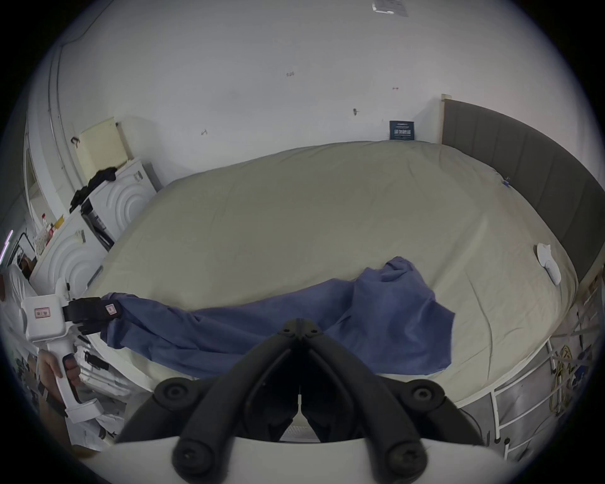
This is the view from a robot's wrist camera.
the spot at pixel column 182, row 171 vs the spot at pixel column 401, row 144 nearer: the spot at pixel column 401, row 144
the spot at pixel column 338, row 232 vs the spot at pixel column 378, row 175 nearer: the spot at pixel column 338, row 232
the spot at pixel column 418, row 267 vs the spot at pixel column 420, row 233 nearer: the spot at pixel column 418, row 267
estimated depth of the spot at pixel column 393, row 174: 54.0 cm
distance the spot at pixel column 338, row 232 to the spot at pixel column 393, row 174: 35.4 cm
